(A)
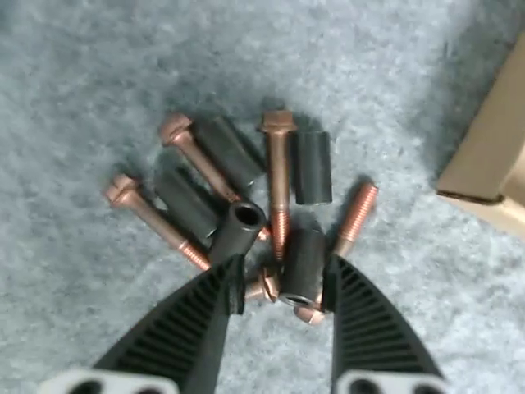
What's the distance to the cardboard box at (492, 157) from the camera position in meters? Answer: about 0.147 m
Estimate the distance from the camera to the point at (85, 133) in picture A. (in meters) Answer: about 0.183 m
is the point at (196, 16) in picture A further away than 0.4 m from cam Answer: nope
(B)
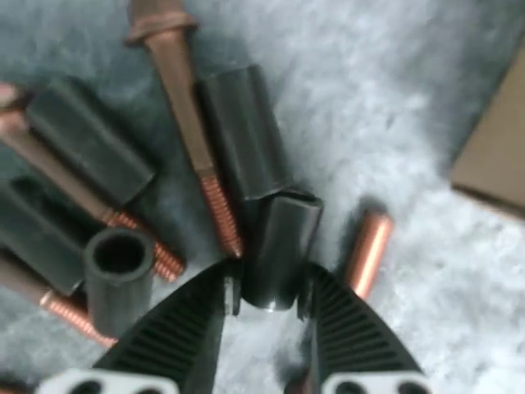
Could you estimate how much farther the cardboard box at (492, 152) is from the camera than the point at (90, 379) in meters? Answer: about 0.023 m
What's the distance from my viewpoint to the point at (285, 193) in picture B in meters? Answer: about 0.105 m
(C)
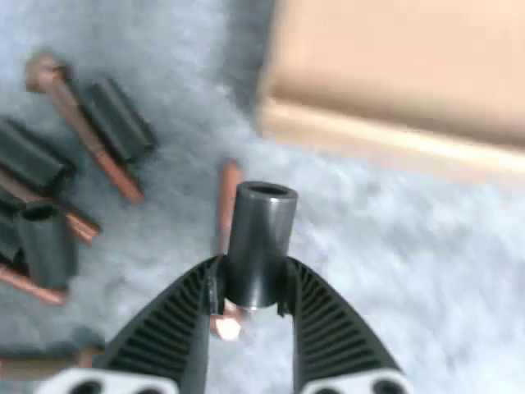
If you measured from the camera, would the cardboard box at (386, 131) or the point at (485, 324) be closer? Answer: the cardboard box at (386, 131)
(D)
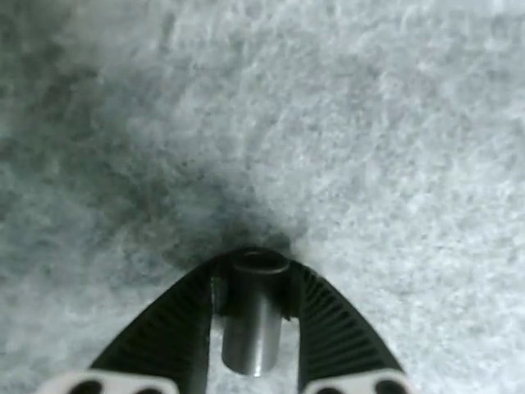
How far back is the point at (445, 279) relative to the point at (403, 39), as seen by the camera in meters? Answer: about 0.026 m
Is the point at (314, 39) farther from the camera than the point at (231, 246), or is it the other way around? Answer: the point at (231, 246)
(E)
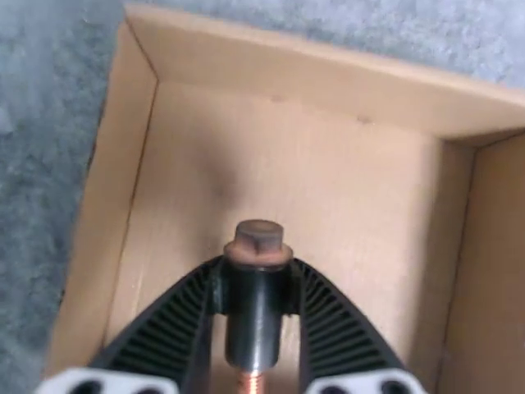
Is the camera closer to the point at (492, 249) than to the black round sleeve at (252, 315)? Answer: nope
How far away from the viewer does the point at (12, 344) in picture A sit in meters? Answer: about 0.194 m
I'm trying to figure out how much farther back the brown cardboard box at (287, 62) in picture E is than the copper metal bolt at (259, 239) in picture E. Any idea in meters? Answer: about 0.024 m
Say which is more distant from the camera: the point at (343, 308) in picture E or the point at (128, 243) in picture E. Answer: the point at (128, 243) in picture E
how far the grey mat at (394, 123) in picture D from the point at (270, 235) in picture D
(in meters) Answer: about 0.056 m
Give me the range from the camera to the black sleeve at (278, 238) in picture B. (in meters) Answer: about 0.106 m
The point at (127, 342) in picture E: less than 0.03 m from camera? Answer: nope
